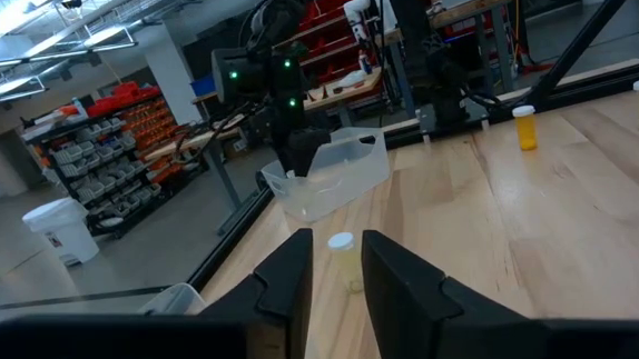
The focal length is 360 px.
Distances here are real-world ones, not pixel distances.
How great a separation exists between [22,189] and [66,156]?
2449 millimetres

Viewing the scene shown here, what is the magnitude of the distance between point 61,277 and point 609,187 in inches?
157.15

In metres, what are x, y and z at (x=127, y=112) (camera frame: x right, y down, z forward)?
(-2.391, -0.831, 4.422)

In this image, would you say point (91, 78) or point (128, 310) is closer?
point (128, 310)

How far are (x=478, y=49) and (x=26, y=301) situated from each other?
407.2 centimetres

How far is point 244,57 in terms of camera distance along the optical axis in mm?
531

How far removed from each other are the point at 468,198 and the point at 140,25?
601.6 cm

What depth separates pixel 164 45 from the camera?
5249mm

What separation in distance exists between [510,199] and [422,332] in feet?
1.403

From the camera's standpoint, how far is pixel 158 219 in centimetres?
381.8

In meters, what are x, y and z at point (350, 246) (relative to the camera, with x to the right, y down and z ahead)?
(0.030, 0.066, 0.358)

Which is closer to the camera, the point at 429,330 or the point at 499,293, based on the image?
the point at 429,330

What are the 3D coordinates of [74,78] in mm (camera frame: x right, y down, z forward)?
(-3676, -1517, 5288)

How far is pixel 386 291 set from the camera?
8.2 centimetres

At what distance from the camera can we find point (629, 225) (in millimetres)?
334

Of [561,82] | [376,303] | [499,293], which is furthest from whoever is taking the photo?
[561,82]

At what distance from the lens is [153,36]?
5236 mm

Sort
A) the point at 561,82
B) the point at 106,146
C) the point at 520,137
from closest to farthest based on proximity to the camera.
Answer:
the point at 520,137
the point at 561,82
the point at 106,146

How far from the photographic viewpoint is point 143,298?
2.343 metres

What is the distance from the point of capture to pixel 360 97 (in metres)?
2.162

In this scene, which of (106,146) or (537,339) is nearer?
(537,339)

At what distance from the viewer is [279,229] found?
583 millimetres

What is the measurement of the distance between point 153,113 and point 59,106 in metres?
1.694
